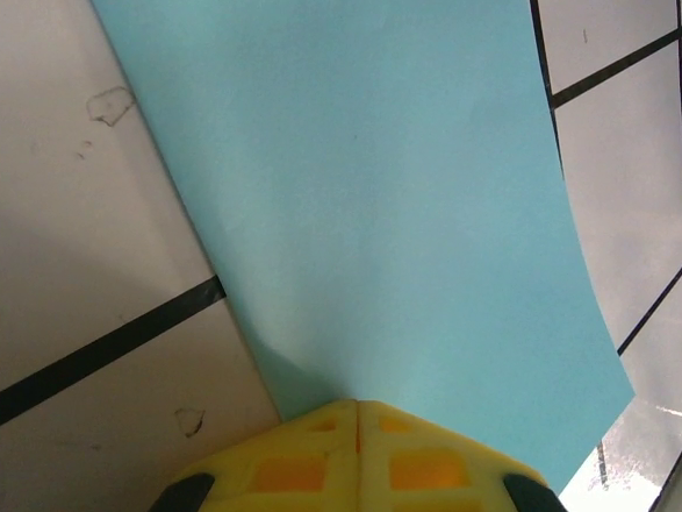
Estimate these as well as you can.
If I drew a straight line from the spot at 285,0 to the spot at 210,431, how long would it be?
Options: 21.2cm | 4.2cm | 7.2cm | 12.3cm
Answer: 7.2cm
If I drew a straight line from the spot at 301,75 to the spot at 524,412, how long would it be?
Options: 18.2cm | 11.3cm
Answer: 11.3cm
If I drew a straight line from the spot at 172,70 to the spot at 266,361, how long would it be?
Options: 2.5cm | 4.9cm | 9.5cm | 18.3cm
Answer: 4.9cm
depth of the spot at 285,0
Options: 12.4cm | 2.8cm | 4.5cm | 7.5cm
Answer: 7.5cm
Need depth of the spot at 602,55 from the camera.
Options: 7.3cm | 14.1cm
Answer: 14.1cm
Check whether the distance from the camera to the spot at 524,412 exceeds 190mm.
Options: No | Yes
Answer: No
